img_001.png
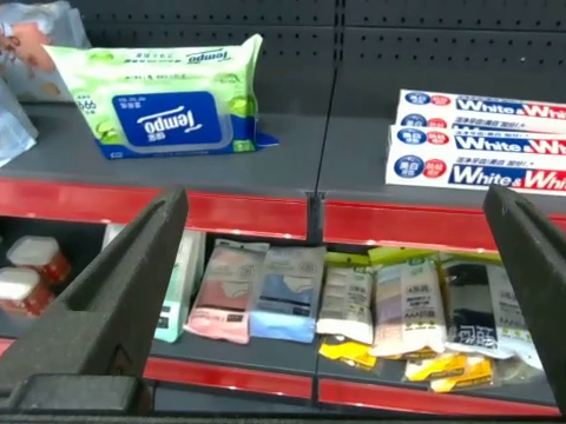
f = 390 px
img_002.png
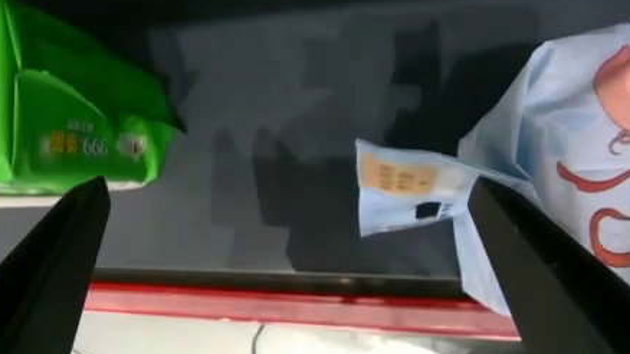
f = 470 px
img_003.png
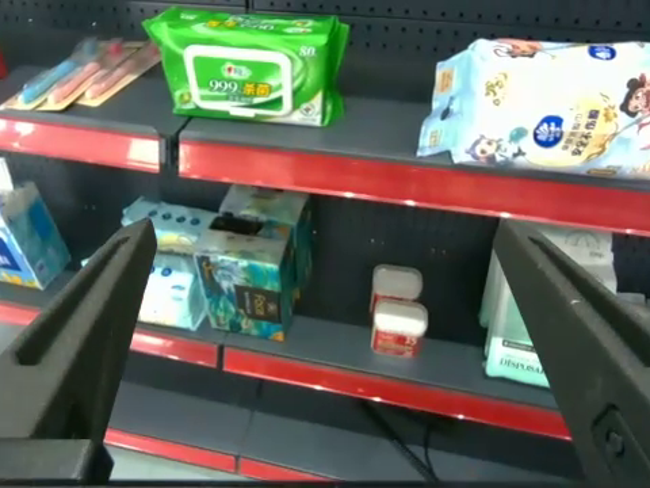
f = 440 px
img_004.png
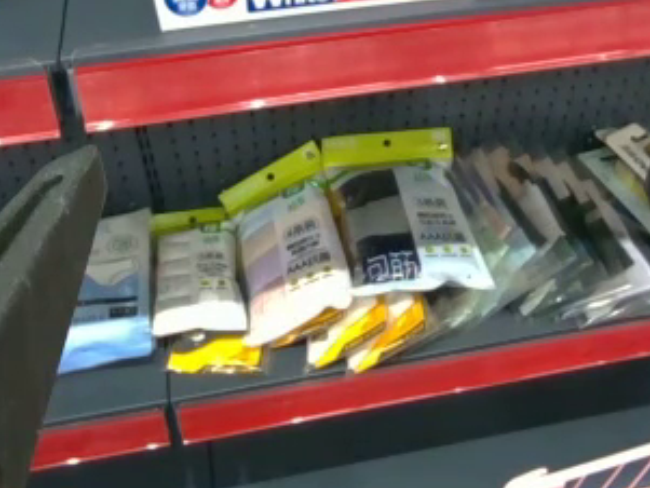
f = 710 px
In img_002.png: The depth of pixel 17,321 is 2.9 in.
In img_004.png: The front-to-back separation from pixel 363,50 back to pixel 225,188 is 17.5 in.
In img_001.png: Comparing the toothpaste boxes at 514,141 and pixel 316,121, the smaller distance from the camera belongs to the toothpaste boxes at 514,141.
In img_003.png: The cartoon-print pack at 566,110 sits 15.6 in from the camera.
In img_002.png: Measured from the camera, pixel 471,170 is 5.1 in away.
